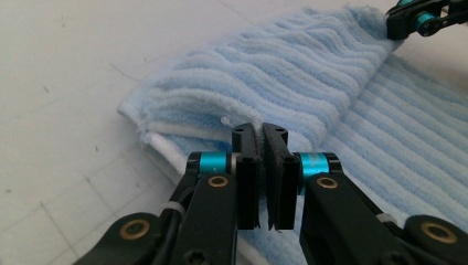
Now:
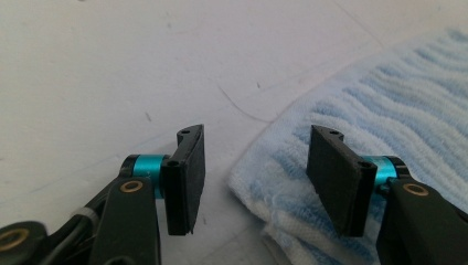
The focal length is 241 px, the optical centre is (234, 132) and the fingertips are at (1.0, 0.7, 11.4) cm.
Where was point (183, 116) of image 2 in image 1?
[77, 85]
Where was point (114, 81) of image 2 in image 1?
[12, 68]
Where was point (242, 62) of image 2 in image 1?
[130, 45]
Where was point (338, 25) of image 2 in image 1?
[215, 13]
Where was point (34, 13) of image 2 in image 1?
out of view
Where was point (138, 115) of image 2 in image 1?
[37, 89]
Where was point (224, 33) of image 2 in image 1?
[115, 27]
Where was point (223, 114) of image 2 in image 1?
[113, 80]
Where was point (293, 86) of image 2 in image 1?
[174, 56]
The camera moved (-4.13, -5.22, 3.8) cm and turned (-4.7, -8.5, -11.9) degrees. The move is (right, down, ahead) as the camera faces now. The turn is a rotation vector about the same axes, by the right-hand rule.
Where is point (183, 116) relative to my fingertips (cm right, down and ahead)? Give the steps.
Same point in image 1: (77, 85)
Lens distortion: small
With the camera's turn undone = (77, 85) rotated by (4.7, 8.5, 11.9) degrees = (134, 42)
Parallax in y = 42 - 116 = -74 px
Pixels from centre = 42 - 132 = -90 px
Depth = (focal length * move down - pixels from centre * move ahead) / parallax = (241 * (-5.22) - (-90) * 3.8) / (-74) = (-1258.02 - (-342)) / (-74) = -916.02 / (-74) = 12.4 cm
Right of the camera = (x - centre x) * depth / focal length = (183 - 234) * 12.4 / 241 = -2.6 cm
Down from the camera = (y - centre y) * depth / focal length = (116 - 132) * 12.4 / 241 = -0.8 cm
Offset = (right, down, depth) - fingertips = (-2.6, -0.8, 12.4) - (1.0, 0.7, 11.4) = (-3.6, -1.5, 1.0) cm
Is that point where the fingertips would close? maybe
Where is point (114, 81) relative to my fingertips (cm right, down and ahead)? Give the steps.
Same point in image 1: (12, 68)
Lens distortion: small
With the camera's turn undone = (12, 68) rotated by (4.7, 8.5, 11.9) degrees = (83, 17)
Parallax in y = 17 - 81 = -64 px
Pixels from centre = 17 - 132 = -115 px
Depth = (focal length * move down - pixels from centre * move ahead) / parallax = (241 * (-5.22) - (-115) * 3.8) / (-64) = (-1258.02 - (-437)) / (-64) = -821.02 / (-64) = 12.8 cm
Right of the camera = (x - centre x) * depth / focal length = (114 - 234) * 12.8 / 241 = -6.4 cm
Down from the camera = (y - centre y) * depth / focal length = (81 - 132) * 12.8 / 241 = -2.7 cm
Offset = (right, down, depth) - fingertips = (-6.4, -2.7, 12.8) - (1.0, 0.7, 11.4) = (-7.4, -3.4, 1.4) cm
Is that point where the fingertips would close? no
